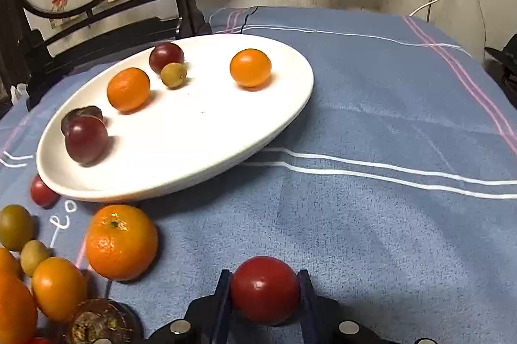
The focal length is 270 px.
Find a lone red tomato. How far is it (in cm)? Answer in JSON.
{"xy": [264, 289], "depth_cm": 10.2}
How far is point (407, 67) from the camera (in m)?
0.258
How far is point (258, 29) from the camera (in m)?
0.355
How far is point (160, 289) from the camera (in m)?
0.129
